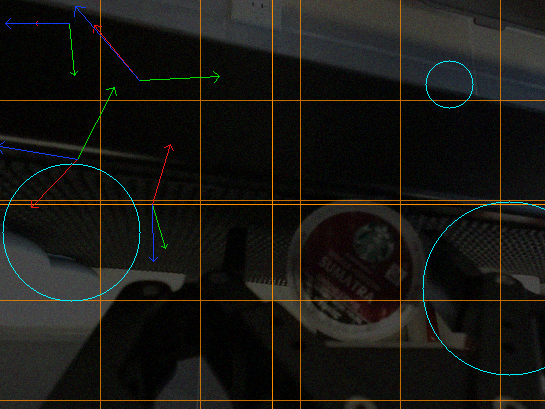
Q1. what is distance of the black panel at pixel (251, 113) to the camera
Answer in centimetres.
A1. 14.0 cm.

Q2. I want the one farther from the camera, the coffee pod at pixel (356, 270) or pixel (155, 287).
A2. The coffee pod at pixel (356, 270).

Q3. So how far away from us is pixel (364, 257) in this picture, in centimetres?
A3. 15.0 cm.

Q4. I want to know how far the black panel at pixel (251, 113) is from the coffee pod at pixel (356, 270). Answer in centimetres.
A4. 6.6 cm.

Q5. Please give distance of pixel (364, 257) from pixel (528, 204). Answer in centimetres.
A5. 7.5 cm.

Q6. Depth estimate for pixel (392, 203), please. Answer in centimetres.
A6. 16.0 cm.

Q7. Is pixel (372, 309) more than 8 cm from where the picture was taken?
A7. Yes.

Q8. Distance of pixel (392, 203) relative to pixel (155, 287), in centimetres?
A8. 9.3 cm.

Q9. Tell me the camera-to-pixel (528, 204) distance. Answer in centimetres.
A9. 17.1 cm.

